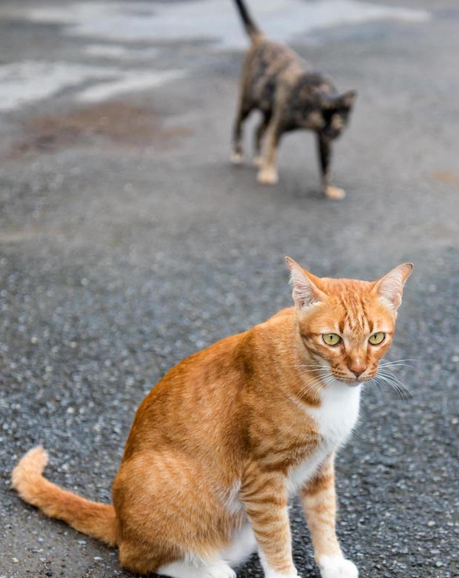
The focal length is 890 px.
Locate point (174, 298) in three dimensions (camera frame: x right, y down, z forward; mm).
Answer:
(-318, 54, 5139)

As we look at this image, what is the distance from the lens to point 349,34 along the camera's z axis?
10519mm

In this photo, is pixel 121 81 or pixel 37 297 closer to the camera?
pixel 37 297

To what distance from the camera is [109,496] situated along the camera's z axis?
355 centimetres

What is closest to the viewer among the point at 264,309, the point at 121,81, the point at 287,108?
the point at 264,309

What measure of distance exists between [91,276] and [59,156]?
2.03m

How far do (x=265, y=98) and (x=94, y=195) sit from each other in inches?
58.9

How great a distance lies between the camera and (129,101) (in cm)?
823

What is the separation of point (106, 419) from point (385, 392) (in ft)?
4.50

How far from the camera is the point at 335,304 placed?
2.81 metres

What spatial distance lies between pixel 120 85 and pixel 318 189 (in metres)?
2.83

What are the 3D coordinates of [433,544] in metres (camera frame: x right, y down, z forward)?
(0.77, 0.97, 3.33)

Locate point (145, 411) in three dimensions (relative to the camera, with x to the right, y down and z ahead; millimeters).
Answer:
(-301, 438, 3158)

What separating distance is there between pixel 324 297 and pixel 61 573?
4.41ft

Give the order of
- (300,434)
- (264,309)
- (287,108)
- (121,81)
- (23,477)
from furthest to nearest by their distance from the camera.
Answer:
(121,81)
(287,108)
(264,309)
(23,477)
(300,434)

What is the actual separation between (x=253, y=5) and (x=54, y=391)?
8470 millimetres

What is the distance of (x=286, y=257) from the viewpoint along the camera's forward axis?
2.86 metres

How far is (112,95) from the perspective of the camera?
27.3 ft

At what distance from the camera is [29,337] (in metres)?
4.69

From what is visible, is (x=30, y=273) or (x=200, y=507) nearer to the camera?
(x=200, y=507)

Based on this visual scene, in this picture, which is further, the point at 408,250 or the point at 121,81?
the point at 121,81

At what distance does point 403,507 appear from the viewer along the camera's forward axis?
354cm

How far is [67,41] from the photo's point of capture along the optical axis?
9.83 metres
